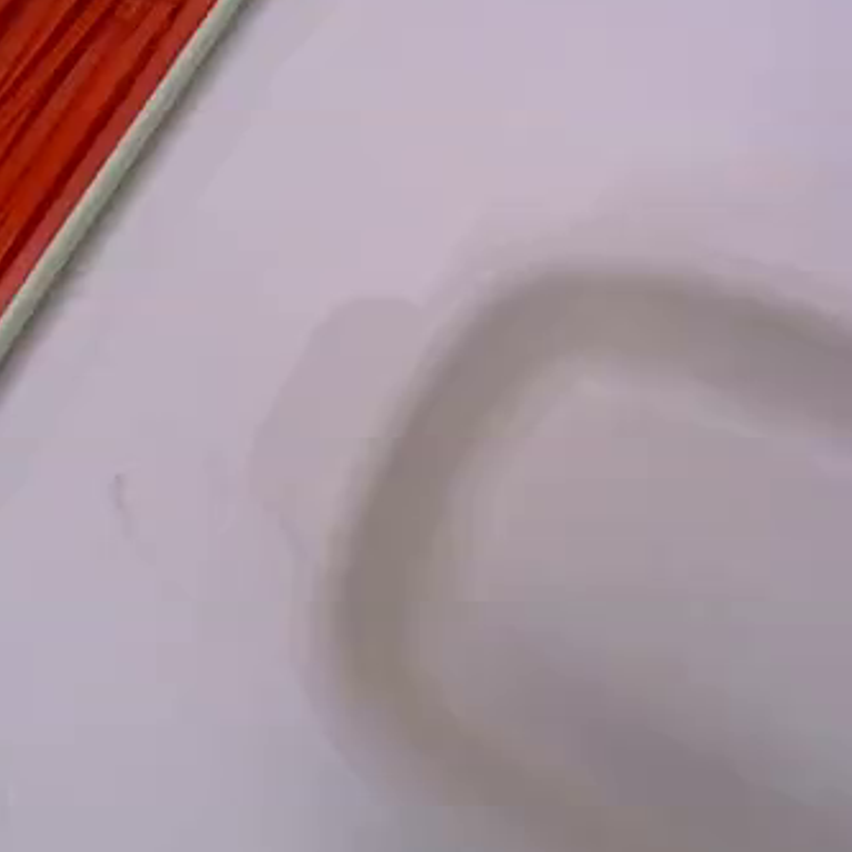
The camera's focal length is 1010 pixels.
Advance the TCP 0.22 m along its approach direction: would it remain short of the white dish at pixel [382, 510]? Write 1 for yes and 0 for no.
0

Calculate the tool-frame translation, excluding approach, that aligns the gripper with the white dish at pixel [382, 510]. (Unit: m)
left 0.007 m, down 0.062 m

